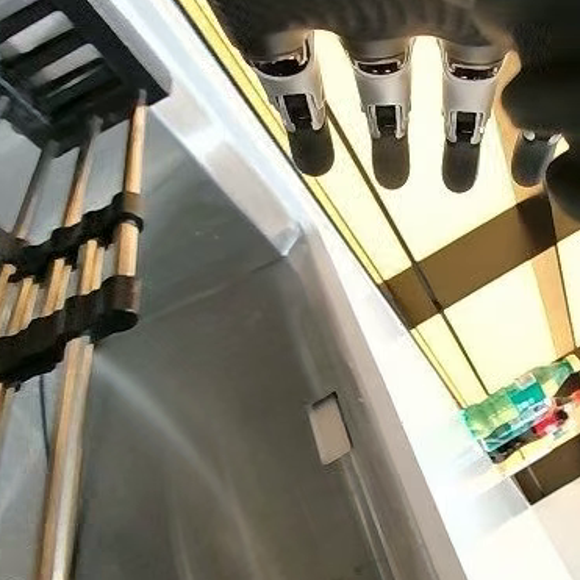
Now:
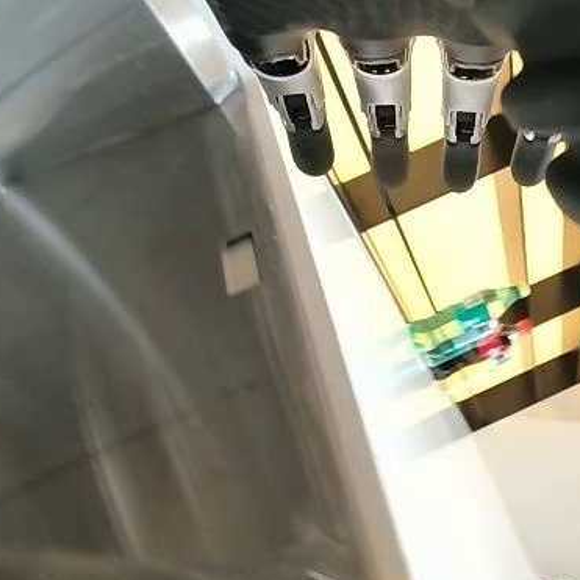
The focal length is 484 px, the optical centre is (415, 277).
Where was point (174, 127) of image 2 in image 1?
[245, 280]
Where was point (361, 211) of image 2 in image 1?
[408, 309]
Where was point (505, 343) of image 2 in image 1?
[562, 417]
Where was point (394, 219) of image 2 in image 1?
[441, 313]
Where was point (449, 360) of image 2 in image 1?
[506, 442]
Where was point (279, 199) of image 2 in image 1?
[356, 355]
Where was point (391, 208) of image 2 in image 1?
[436, 302]
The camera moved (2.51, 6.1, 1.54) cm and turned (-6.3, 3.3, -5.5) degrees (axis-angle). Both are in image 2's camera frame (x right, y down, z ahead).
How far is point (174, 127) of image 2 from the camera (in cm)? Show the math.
Match in image 1: (245, 280)
Lens distortion: small
Corrected for the turn = (245, 280) rotated by (6.3, -3.3, 5.5) degrees = (215, 208)
Parallax in y = 208 − 127 = 81 px
Pixels from centre = 208 − 277 = -69 px
Depth = (focal length × move down − pixels from centre × move ahead) / parallax = (484 × 6.1 − (-69) × 1.54) / 81 = (2952.4 − (-106.26)) / 81 = 3058.66 / 81 = 37.8 cm
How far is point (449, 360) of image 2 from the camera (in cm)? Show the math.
Match in image 1: (506, 442)
Lens distortion: small
Corrected for the turn = (506, 442) rotated by (6.3, -3.3, 5.5) degrees = (462, 390)
Parallax in y = 390 − 360 = 30 px
Pixels from centre = 390 − 277 = 113 px
Depth = (focal length × move down − pixels from centre × move ahead) / parallax = (484 × 6.1 − 113 × 1.54) / 30 = (2952.4 − 174.02) / 30 = 2778.38 / 30 = 92.6 cm
